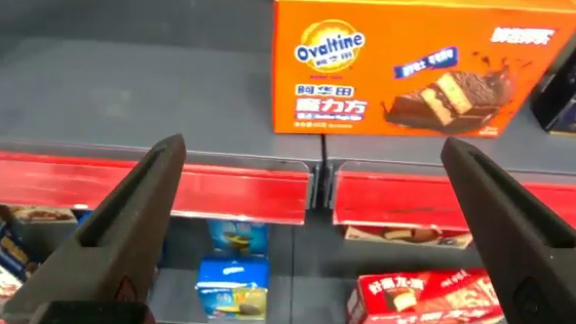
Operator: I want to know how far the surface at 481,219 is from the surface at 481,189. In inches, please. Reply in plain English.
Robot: In the real scene, the surface at 481,219 and the surface at 481,189 are separated by 0.4 inches, point to point.
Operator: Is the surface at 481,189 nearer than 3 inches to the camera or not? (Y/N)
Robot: N
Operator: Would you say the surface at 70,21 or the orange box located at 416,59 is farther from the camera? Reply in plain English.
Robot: In terms of distance to the camera, between the surface at 70,21 and the orange box located at 416,59 the larger belongs to the surface at 70,21.
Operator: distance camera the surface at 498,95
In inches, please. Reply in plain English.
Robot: The range from the camera to the surface at 498,95 is 9.0 inches.
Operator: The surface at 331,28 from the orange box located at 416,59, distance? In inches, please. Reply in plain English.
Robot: A string stretched from the surface at 331,28 to the orange box located at 416,59 would measure 2.3 inches.
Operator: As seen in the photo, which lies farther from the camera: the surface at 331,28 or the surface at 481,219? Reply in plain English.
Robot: Between the surface at 331,28 and the surface at 481,219, the greater distance from the camera belongs to the surface at 331,28.
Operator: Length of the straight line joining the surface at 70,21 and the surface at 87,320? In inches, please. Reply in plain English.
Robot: Straight-line distance, the surface at 70,21 to the surface at 87,320: 15.1 inches.
